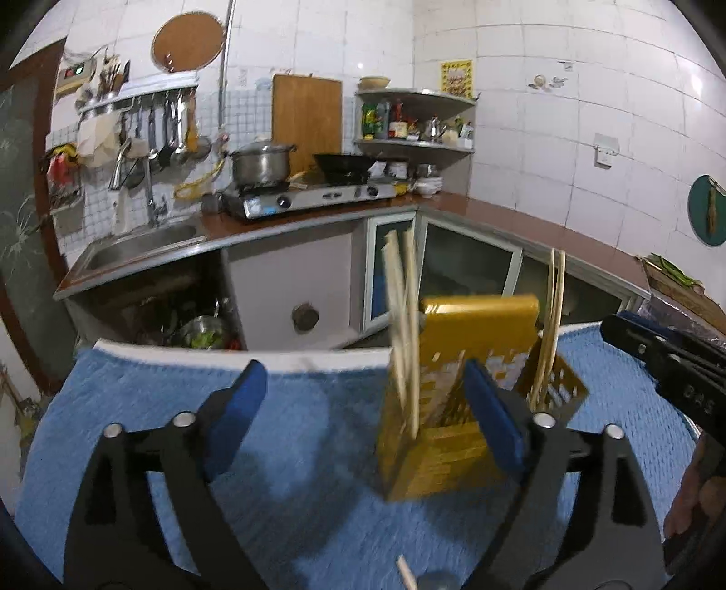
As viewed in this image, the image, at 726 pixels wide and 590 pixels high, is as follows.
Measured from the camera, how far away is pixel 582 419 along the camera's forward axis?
0.821 ft

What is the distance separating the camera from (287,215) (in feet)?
3.126

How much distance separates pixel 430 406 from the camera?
0.759 feet

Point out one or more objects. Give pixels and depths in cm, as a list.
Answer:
- yellow holder [458,409]: 23.3 cm
- chopsticks [402,336]: 18.7 cm
- blue towel [150,409]: 24.2 cm

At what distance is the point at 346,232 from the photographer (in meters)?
1.150

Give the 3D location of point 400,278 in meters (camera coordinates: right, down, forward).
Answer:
(0.024, -0.007, 0.174)

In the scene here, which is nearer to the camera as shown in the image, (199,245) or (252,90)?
(199,245)

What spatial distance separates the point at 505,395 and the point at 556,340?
0.527 ft

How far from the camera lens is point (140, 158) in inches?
29.21

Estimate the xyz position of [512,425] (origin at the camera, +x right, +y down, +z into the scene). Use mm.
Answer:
(45, 41, 68)

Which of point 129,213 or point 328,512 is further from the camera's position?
point 129,213

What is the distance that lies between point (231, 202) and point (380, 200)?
25.38 inches

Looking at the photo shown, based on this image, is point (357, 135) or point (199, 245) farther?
point (357, 135)

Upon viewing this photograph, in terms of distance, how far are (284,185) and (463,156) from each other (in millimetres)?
1135

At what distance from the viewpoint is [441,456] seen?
0.149 metres

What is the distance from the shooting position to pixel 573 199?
1096 mm

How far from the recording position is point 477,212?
1.207 m

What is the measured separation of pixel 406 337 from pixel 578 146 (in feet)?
4.981
